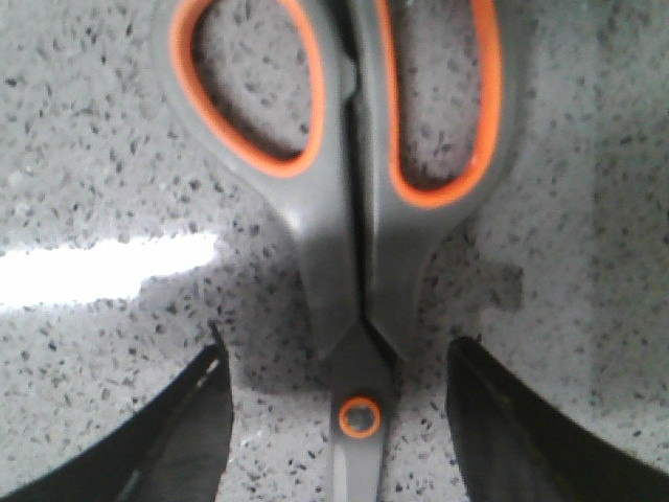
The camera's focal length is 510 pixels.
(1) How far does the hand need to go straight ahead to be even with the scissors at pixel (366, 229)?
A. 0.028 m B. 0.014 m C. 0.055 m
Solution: B
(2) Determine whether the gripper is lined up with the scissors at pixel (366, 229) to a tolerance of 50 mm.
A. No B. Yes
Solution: B
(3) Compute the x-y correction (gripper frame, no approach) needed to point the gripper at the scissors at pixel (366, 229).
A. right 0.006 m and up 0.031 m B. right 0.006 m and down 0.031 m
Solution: A
